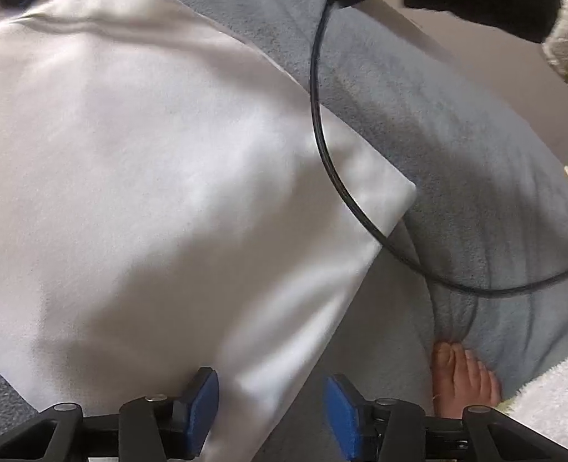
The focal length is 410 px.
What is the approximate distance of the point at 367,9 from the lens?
57.3 cm

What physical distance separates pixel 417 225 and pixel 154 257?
8.85 inches

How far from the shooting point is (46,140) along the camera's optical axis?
0.151 meters

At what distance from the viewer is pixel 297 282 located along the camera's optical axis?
0.598 feet

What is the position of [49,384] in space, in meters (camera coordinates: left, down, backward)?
(0.076, 0.047, -0.114)

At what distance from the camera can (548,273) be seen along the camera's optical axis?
383 millimetres

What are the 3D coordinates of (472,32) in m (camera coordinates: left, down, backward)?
(-0.735, -0.807, -1.410)

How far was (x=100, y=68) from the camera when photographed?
189 millimetres

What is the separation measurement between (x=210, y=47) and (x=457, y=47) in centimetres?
159.1

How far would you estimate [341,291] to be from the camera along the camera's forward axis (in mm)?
194

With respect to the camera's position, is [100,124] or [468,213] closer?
[100,124]

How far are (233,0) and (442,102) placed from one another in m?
0.264

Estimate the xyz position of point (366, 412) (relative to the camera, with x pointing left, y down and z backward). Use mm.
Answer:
(-23, 48, -104)

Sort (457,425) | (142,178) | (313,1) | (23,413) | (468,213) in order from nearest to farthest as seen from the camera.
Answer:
(457,425) < (23,413) < (142,178) < (468,213) < (313,1)

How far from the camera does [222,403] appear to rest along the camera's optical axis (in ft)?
0.465

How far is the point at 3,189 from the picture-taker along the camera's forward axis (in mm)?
130

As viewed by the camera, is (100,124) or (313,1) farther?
(313,1)

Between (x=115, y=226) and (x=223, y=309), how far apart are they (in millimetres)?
52

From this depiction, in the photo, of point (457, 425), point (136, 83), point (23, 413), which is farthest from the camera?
point (136, 83)

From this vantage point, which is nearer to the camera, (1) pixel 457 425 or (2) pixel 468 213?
(1) pixel 457 425

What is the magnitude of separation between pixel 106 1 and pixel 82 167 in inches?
6.02

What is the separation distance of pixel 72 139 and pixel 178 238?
64 millimetres

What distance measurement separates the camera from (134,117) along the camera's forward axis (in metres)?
0.178
